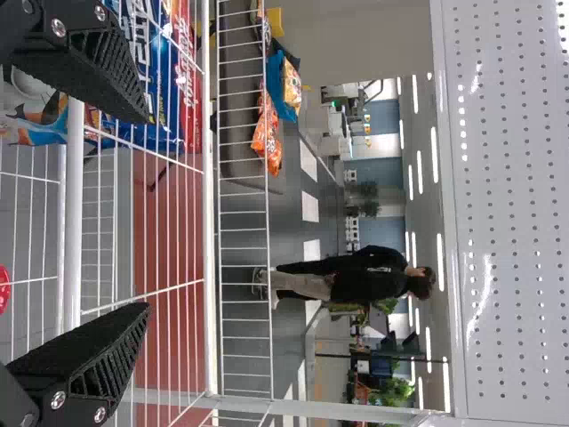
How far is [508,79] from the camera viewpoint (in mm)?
448

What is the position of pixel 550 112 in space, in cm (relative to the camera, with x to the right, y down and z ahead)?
(32.8, -12.4, 43.4)

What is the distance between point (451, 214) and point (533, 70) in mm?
210

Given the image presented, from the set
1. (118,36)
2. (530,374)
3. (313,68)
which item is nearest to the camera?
(118,36)

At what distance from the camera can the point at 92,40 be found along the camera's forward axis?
4.68 inches

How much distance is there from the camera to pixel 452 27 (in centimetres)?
46.6

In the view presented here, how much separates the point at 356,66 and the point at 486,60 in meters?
1.719

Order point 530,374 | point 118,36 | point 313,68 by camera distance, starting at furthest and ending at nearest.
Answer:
point 313,68, point 530,374, point 118,36

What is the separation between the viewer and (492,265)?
44.2cm

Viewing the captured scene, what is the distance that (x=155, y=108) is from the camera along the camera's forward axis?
0.492 m

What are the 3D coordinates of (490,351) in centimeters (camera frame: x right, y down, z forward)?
(25.5, 17.8, 43.8)

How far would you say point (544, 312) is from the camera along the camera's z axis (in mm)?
426

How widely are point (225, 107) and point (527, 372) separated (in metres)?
0.996

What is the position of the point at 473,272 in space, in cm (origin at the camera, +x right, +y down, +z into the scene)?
(23.7, 7.9, 44.7)

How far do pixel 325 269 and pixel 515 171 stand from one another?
2.963 metres

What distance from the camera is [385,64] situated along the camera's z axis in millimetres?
2020

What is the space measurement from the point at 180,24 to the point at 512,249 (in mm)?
554

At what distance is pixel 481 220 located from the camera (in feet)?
1.468

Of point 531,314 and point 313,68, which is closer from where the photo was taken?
point 531,314

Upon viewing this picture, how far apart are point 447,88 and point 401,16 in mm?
1422

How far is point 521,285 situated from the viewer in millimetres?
433

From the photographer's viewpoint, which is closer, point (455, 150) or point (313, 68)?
point (455, 150)
